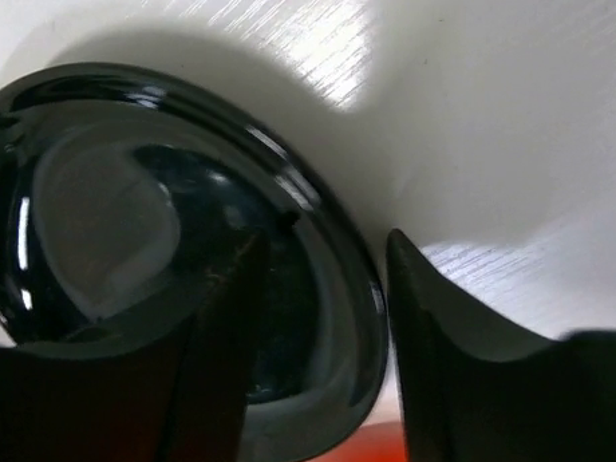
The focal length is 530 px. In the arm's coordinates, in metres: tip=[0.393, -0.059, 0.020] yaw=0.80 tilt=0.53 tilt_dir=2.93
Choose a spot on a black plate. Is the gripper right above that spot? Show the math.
Black plate: pixel (103, 176)
Going straight down, the gripper lands at: (325, 240)
Gap right in the picture ≈ -0.063 m
Gap up in the picture ≈ 0.016 m
Picture right, in the arm's axes = (cos(yaw), sin(yaw)) = (cos(0.80), sin(0.80)) = (0.697, 0.717)
Picture up, in the arm's axes = (-sin(yaw), cos(yaw)) = (-0.717, 0.697)
Move = gap right × picture right + gap up × picture up = -0.063 × (0.697, 0.717) + 0.016 × (-0.717, 0.697) = (-0.055, -0.034) m
New position = tip + move = (0.393, -0.059) + (-0.055, -0.034) = (0.338, -0.093) m
Length of the move = √((-0.055)² + (-0.034)²) = 0.065 m
Lined up (within 0.02 m)? 0.065 ≥ 0.02, so no
